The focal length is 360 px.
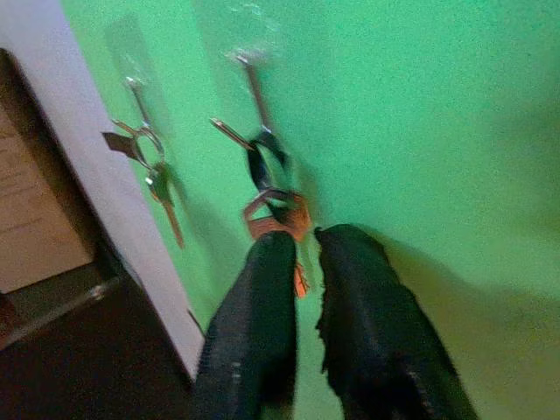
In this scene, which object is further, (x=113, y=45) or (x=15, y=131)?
(x=15, y=131)

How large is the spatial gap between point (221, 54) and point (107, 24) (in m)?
0.10

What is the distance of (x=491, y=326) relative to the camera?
0.07 meters

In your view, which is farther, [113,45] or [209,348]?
[113,45]

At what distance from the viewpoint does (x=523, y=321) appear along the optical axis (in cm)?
6.9

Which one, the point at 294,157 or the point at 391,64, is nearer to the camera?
the point at 391,64

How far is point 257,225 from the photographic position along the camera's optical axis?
122 millimetres

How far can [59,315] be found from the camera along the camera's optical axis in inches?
22.61

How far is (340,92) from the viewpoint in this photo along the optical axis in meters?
0.08

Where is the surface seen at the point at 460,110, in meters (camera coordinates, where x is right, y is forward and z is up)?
(0.030, 0.059, 0.016)

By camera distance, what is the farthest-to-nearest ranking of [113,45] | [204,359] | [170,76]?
[113,45] > [170,76] > [204,359]

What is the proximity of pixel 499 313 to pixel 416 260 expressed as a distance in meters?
0.02

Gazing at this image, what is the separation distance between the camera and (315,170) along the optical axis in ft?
0.31

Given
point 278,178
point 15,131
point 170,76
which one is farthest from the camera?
point 15,131

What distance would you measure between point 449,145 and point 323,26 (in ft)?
0.11

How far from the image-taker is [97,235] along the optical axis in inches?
28.42

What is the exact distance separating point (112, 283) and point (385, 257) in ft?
2.08

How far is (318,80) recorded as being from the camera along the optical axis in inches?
3.11

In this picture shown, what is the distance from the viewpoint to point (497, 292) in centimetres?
7.0

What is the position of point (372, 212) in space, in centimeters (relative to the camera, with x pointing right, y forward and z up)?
(2.3, 8.7, -0.2)

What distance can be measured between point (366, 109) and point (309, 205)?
0.04m

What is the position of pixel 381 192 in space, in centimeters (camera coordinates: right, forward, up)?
(2.4, 8.1, 0.3)

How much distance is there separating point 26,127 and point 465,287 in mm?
711
